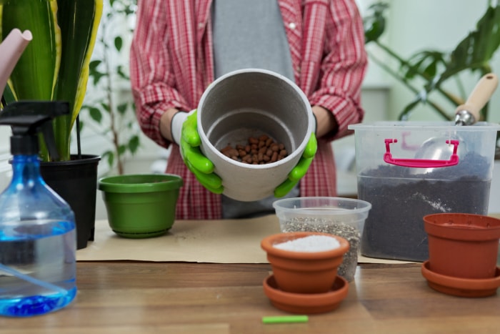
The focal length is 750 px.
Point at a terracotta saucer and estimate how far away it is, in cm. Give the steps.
Position in the image: (306, 298)
Edges: (266, 295), (344, 297)
Apparent size = sqrt((344 - 266)^2 + (297 - 295)^2) = 78 px
Real size ≈ 10.7 cm
Depth = focal length * real size / apparent size = 750 * 10.7 / 78 = 102.9 cm
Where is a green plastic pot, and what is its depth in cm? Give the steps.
Position in the image: (141, 203)
Edges: (105, 204), (176, 201)
Apparent size = sqrt((176 - 105)^2 + (204 - 201)^2) = 71 px
Real size ≈ 13.4 cm
Depth = focal length * real size / apparent size = 750 * 13.4 / 71 = 141.5 cm
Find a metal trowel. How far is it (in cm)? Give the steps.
Position in the image: (461, 119)
Edges: (421, 173), (496, 75)
Apparent size = sqrt((496 - 421)^2 + (173 - 75)^2) = 123 px
Real size ≈ 20.4 cm
Depth = focal length * real size / apparent size = 750 * 20.4 / 123 = 124.4 cm
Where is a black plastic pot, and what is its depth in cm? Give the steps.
Position in the image: (76, 190)
Edges: (68, 161), (90, 240)
Apparent size = sqrt((90 - 68)^2 + (240 - 161)^2) = 82 px
Real size ≈ 14.3 cm
Depth = focal length * real size / apparent size = 750 * 14.3 / 82 = 130.8 cm
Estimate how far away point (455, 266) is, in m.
1.084
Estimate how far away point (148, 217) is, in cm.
140.1
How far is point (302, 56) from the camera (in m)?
1.707
